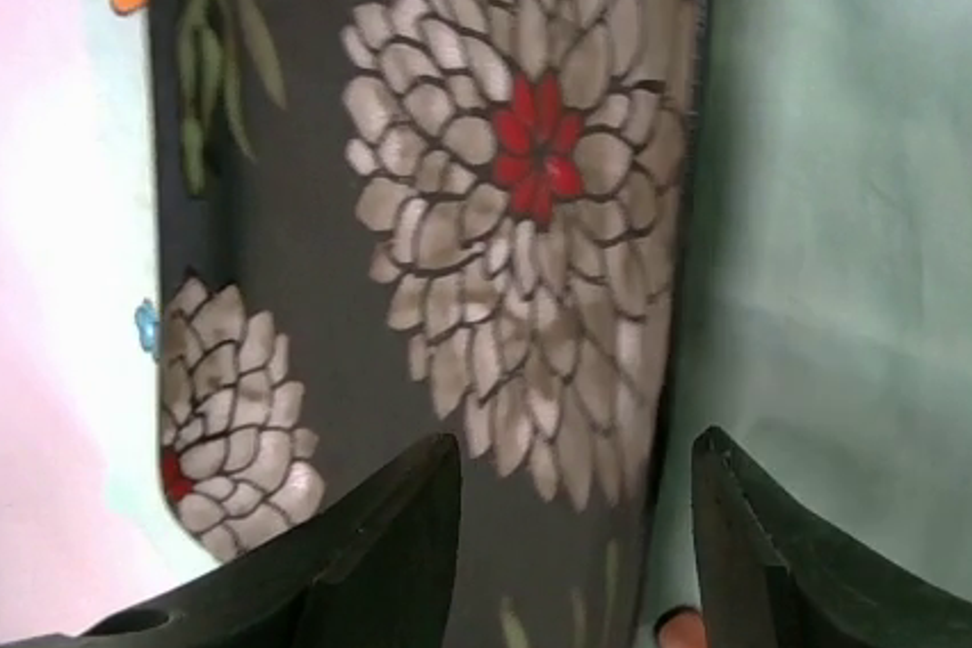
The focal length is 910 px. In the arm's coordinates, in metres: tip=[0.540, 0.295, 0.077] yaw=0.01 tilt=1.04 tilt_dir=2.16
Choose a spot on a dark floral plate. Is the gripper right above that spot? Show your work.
Dark floral plate: at (427, 58)
Going straight down, the gripper lands at: (638, 431)
Error right in the image ≈ -0.062 m
Error up in the image ≈ 0.076 m
Image right, in the arm's axes = (cos(yaw), sin(yaw)) = (cos(0.01), sin(0.01)) = (1.000, 0.010)
Image up, in the arm's axes = (-sin(yaw), cos(yaw)) = (-0.010, 1.000)
Move = error right · image right + error up · image up = -0.062 · (1.000, 0.010) + 0.076 · (-0.010, 1.000) = (-0.063, 0.075) m
Goal = tip + move = (0.540, 0.295) + (-0.063, 0.075) = (0.477, 0.370) m
Length of the move = √((-0.063)² + 0.075²) = 0.098 m
Lined up (within 0.02 m)? 0.098 ≥ 0.02, so no
